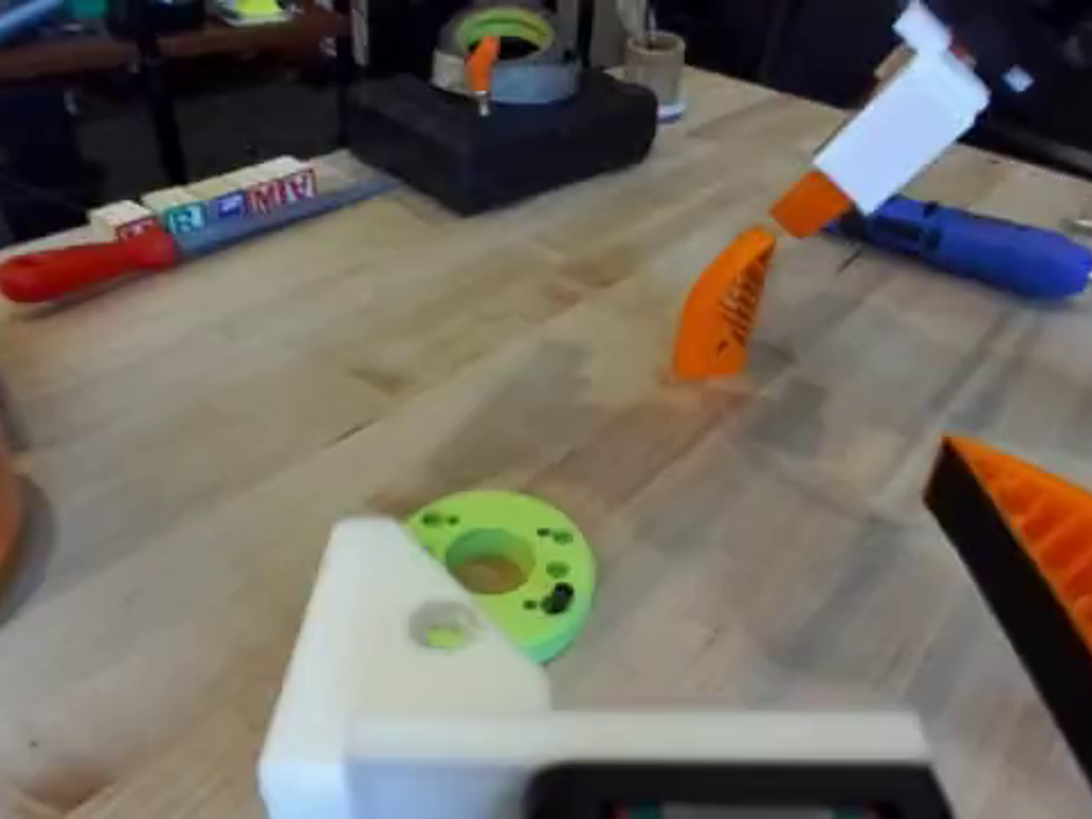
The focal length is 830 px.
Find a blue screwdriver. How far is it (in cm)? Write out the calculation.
Pixel: (1027, 260)
Edges: (974, 278), (988, 216)
Apparent size = √((988 − 974)² + (278 − 216)²) = 64 px
Real size ≈ 4.5 cm
Distance from the camera = focal length × real size ÷ apparent size = 830 × 4.5 ÷ 64 = 58.4 cm
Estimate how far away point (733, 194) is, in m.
0.72
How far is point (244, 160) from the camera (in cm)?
277.8
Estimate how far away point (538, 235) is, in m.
0.63
